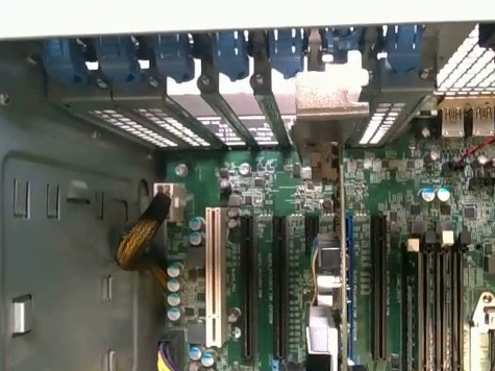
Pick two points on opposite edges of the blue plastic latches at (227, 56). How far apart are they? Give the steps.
Actual size ≈ 1.2 cm
Endpoints: (214, 59), (247, 53)
Apparent size = √((247 - 214)² + (59 - 53)²) = 34 px
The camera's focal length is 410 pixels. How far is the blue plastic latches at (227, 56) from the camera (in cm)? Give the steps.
Distance = focal length · actual size / apparent size = 410 · 1.2 / 34 = 14.5 cm
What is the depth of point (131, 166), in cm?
23.5
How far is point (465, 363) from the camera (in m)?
0.254
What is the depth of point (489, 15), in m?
0.108
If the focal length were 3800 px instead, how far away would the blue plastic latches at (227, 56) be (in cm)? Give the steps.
Distance = focal length · actual size / apparent size = 3800 · 1.2 / 34 = 134.1 cm
